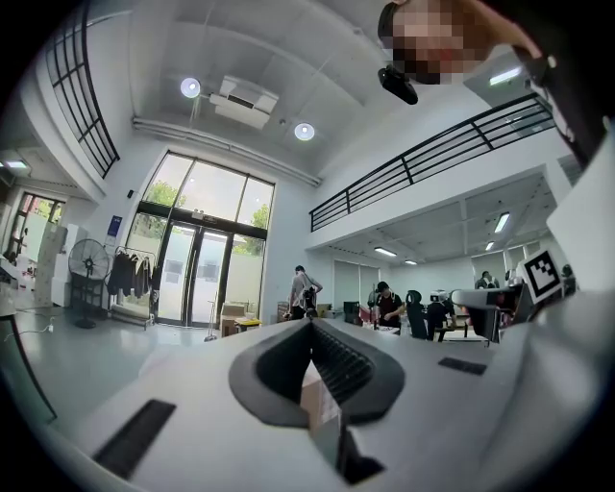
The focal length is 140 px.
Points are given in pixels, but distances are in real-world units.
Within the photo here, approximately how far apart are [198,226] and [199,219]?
0.563ft

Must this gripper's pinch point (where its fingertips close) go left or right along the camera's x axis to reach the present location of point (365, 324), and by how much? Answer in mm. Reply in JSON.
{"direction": "right", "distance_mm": 1081}

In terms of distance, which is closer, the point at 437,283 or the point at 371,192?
the point at 371,192

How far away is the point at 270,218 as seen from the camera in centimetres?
397.5

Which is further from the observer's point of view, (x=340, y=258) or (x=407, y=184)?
(x=340, y=258)

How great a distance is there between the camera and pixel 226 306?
2752 mm

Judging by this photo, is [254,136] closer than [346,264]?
Yes

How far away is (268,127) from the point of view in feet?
11.887

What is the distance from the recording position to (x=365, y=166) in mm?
3165

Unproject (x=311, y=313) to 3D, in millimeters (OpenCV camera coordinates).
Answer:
(79, 1095, 2223)

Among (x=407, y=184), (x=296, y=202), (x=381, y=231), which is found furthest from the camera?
(x=296, y=202)

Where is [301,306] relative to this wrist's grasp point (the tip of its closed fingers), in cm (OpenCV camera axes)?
(-10.0, 90.9, 211.9)

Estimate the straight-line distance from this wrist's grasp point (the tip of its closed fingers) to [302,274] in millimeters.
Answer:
2418

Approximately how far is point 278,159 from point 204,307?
439.8cm

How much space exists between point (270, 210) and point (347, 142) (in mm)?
3058

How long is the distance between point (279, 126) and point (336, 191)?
2.700m

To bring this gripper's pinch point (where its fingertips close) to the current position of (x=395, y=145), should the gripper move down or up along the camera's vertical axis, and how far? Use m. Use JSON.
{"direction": "up", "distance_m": 2.284}

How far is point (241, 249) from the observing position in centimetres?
359.1

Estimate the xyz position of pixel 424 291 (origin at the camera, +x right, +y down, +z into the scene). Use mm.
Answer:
(4954, 1917, 4997)

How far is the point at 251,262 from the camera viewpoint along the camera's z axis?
365.5cm

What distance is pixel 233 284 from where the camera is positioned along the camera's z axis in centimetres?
329.6

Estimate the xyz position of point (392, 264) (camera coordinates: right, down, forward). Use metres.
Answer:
(4.293, 0.923, 6.629)

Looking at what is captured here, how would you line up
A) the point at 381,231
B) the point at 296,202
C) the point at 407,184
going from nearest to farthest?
the point at 407,184
the point at 381,231
the point at 296,202

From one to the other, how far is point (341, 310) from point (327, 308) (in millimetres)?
651

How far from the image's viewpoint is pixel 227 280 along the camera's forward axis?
3230 mm

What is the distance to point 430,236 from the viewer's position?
3.318 meters

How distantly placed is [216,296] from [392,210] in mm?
4143
